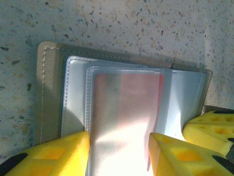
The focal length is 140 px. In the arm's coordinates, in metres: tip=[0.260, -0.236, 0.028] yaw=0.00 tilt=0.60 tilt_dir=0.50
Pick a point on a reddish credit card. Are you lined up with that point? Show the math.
Reddish credit card: pixel (127, 98)
Going straight down, the gripper lands at: (112, 134)
Error right in the picture ≈ 0.012 m
Error up in the picture ≈ 0.024 m
Picture right, in the arm's axes = (cos(yaw), sin(yaw)) = (cos(0.00), sin(0.00)) = (1.000, 0.000)
Picture up, in the arm's axes = (-sin(yaw), cos(yaw)) = (0.000, 1.000)
Move = error right × picture right + error up × picture up = 0.012 × (1.000, 0.000) + 0.024 × (0.000, 1.000) = (0.012, 0.024) m
New position = tip + move = (0.260, -0.236) + (0.012, 0.024) = (0.272, -0.212) m
Distance to move = √(0.012² + 0.024²) = 0.027 m
Lined up (within 0.02 m)? 0.027 ≥ 0.02, so no
